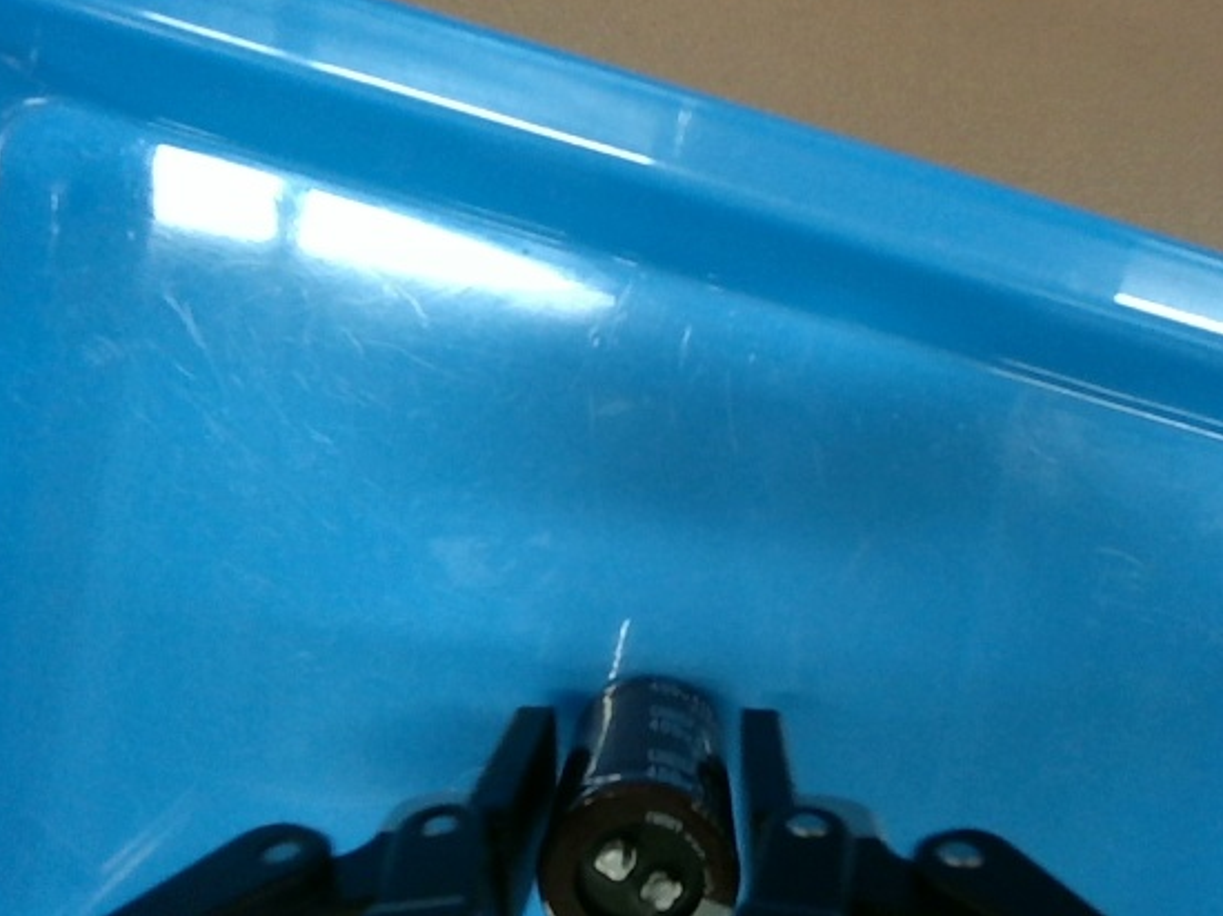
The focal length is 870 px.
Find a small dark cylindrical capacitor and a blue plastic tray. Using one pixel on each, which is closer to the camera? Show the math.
Small dark cylindrical capacitor: at (645, 823), depth ≈ 12.7 cm
Blue plastic tray: at (314, 481), depth ≈ 15.9 cm
Comparison: 12.7 < 15.9
Closer: small dark cylindrical capacitor
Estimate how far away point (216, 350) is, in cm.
15.4
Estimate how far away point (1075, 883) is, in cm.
17.6
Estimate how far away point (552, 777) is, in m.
0.16
